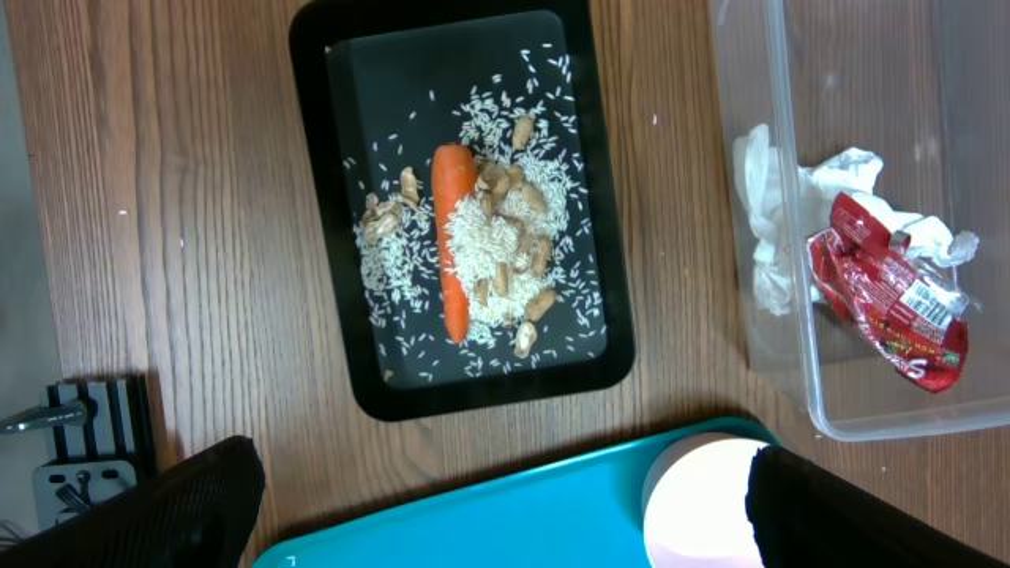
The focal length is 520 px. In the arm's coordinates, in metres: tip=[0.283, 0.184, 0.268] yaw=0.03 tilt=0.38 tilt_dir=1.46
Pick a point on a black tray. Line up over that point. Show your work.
Black tray: at (366, 79)
Spot straight below the gripper: (484, 304)
Offset right in the picture ≈ -0.081 m
Offset up in the picture ≈ 0.155 m
Picture right, in the arm's axes = (cos(yaw), sin(yaw)) = (cos(0.03), sin(0.03)) = (1.000, 0.030)
Picture up, in the arm's axes = (-sin(yaw), cos(yaw)) = (-0.030, 1.000)
Move = offset right × picture right + offset up × picture up = -0.081 × (1.000, 0.030) + 0.155 × (-0.030, 1.000) = (-0.086, 0.153) m
Target = tip + move = (0.283, 0.184) + (-0.086, 0.153) = (0.197, 0.337) m
Length of the move = √((-0.086)² + 0.153²) = 0.176 m
Lined up before moving (within 0.02 m)? 0.176 ≥ 0.02, so no
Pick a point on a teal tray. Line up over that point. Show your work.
Teal tray: at (553, 515)
Spot straight below the gripper: (484, 304)
Offset right in the picture ≈ 0.053 m
Offset up in the picture ≈ -0.162 m
Picture right, in the arm's axes = (cos(yaw), sin(yaw)) = (cos(0.03), sin(0.03)) = (1.000, 0.030)
Picture up, in the arm's axes = (-sin(yaw), cos(yaw)) = (-0.030, 1.000)
Move = offset right × picture right + offset up × picture up = 0.053 × (1.000, 0.030) + (-0.162) × (-0.030, 1.000) = (0.058, -0.160) m
Target = tip + move = (0.283, 0.184) + (0.058, -0.160) = (0.341, 0.024) m
Length of the move = √(0.058² + (-0.160)²) = 0.170 m
Lined up before moving (within 0.02 m)? 0.170 ≥ 0.02, so no
